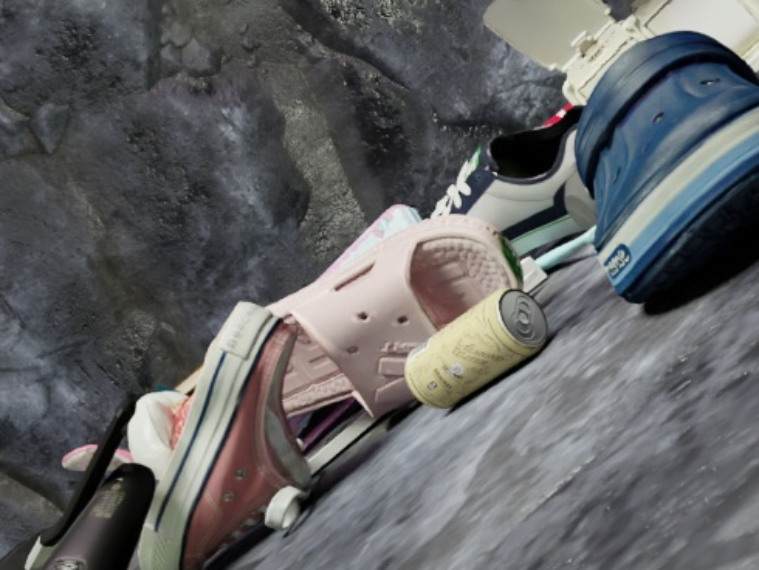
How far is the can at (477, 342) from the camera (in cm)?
76.1
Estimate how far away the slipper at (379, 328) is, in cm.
89.1
